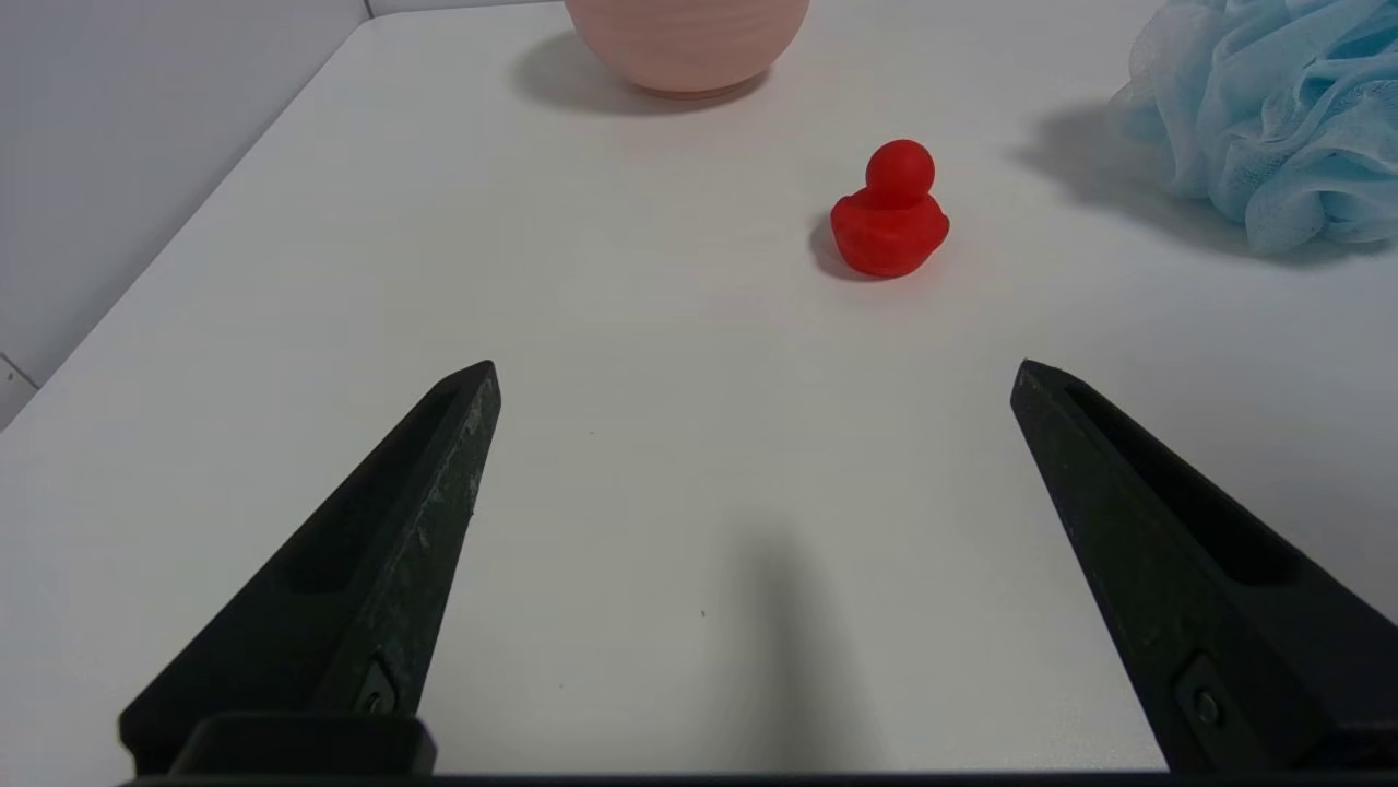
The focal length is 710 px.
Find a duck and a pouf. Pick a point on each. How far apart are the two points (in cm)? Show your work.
Duck: pixel (890, 213), depth ≈ 26.0 cm
Pouf: pixel (1267, 109), depth ≈ 25.0 cm
Difference across the image ≈ 13.8 cm
Depth difference = 26.0 − 25.0 = 1.0 cm
Total distance = √(difference across the image² + depth difference²) = √(13.8² + 1.0²) = 13.8 cm
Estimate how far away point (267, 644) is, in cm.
6.7
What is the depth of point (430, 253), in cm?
30.2
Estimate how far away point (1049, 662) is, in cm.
16.5
